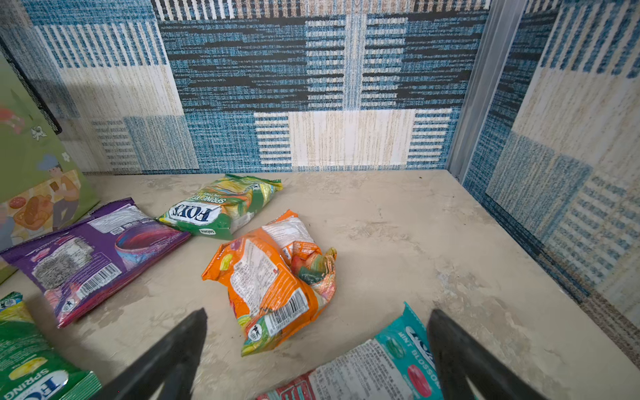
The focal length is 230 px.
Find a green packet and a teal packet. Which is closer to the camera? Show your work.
Green packet: pixel (223, 206), depth ≈ 30.7 cm
Teal packet: pixel (387, 368), depth ≈ 15.9 cm
Compare the depths: 15.9 < 30.7
Closer: teal packet
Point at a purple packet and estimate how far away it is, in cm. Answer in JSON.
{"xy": [81, 261], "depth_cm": 24.9}
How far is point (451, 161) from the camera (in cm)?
47.6
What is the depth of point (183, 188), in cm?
42.7
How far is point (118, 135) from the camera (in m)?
0.476
